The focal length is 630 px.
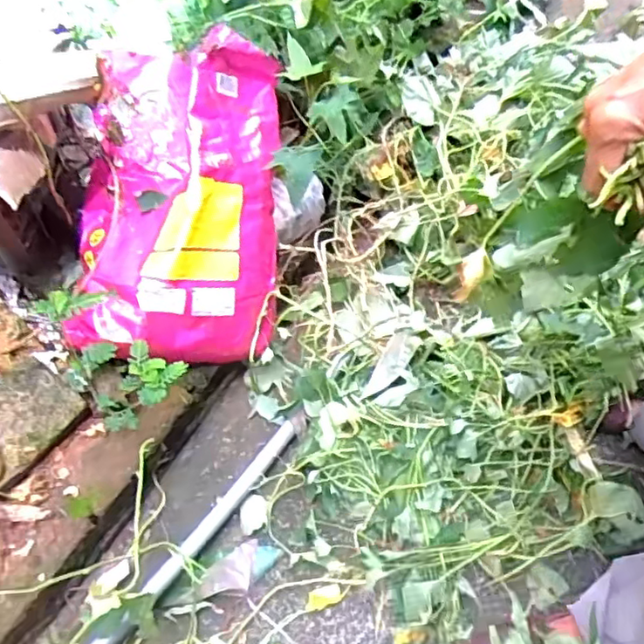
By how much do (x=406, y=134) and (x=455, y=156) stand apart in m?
0.099

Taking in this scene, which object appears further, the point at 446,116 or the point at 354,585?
the point at 446,116

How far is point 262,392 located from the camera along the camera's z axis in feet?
3.400

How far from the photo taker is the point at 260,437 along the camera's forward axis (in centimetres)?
100.0

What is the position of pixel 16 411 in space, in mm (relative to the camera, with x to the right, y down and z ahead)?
(-418, 122, 867)

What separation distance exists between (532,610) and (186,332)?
0.614 meters

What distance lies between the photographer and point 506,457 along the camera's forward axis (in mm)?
919

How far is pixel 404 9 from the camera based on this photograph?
1.136 meters

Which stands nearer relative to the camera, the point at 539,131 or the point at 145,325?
the point at 145,325

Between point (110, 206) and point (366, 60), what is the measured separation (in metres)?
0.472

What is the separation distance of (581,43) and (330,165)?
56.9 cm

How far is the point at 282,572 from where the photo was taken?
2.938ft

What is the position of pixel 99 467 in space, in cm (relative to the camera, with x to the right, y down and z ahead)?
(-30.8, 20.2, 87.9)

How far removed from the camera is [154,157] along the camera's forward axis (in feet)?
2.963

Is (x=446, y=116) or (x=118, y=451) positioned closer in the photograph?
(x=118, y=451)

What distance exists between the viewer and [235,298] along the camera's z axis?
3.047 ft

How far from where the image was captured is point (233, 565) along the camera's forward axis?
89.7cm

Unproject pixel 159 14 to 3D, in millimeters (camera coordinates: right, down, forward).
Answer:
(-242, -458, 943)

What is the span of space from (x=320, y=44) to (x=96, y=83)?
0.369 metres

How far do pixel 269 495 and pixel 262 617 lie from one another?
164 millimetres

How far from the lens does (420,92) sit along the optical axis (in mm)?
1120
